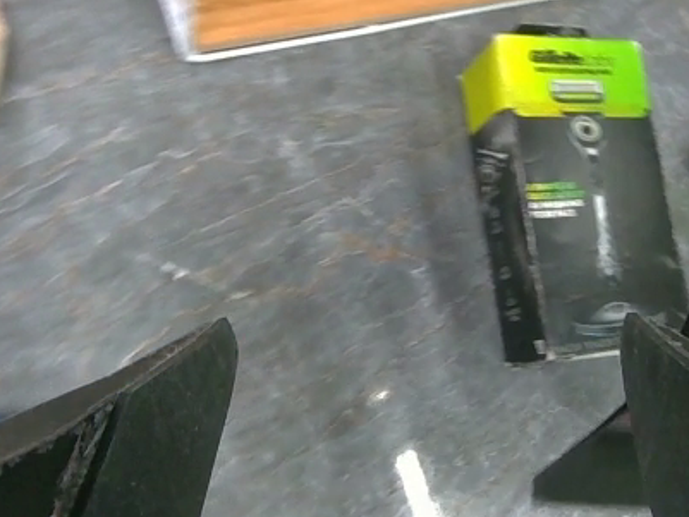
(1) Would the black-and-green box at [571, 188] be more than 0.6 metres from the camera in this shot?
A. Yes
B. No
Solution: B. No
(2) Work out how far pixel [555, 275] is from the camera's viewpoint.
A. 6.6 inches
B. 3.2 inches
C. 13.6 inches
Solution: C. 13.6 inches
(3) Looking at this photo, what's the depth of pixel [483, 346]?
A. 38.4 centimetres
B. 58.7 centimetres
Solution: A. 38.4 centimetres
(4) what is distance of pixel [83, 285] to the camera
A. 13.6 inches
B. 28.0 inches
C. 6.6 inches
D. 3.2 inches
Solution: A. 13.6 inches
